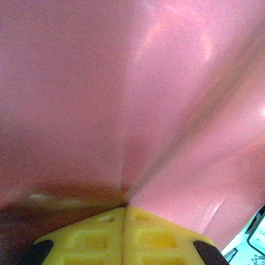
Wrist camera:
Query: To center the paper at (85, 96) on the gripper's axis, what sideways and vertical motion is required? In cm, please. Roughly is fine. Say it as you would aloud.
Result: Left one centimetre, then up six centimetres
